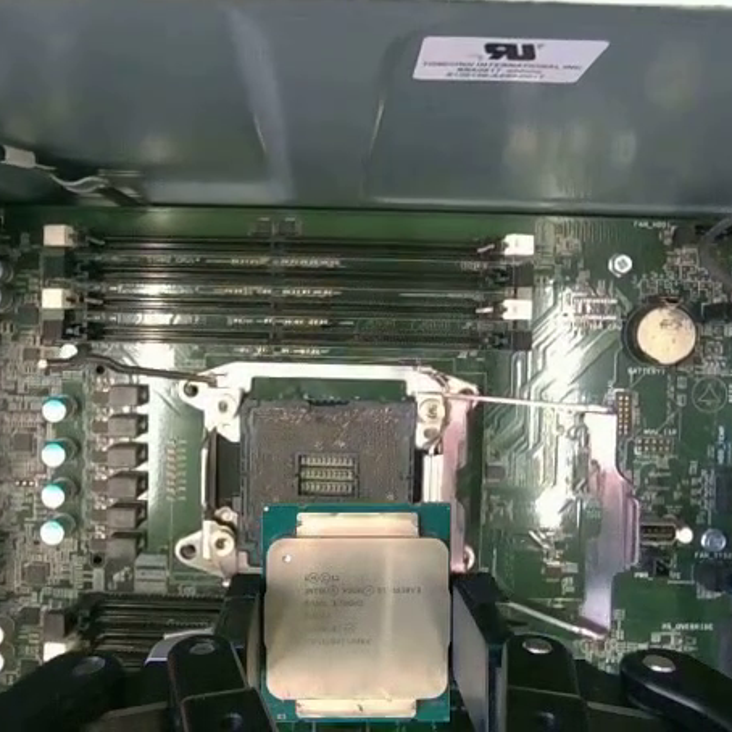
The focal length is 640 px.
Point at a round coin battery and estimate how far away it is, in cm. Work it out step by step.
Location: (660, 334)
Edge pixels: (636, 359), (686, 308)
Span in pixels = sqrt((686 - 636)^2 + (359 - 308)^2) = 71 px
True span: about 2.4 cm
Distance = focal length * true span / span in pixels = 640 * 2.4 / 71 = 21.6 cm
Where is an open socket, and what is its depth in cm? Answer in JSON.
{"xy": [324, 455], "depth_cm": 21.8}
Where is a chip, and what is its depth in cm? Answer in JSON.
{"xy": [358, 616], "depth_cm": 14.8}
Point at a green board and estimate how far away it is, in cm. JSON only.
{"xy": [555, 490], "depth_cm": 22.0}
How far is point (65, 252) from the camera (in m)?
0.21
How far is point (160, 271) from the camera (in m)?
0.22
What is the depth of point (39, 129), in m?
0.15
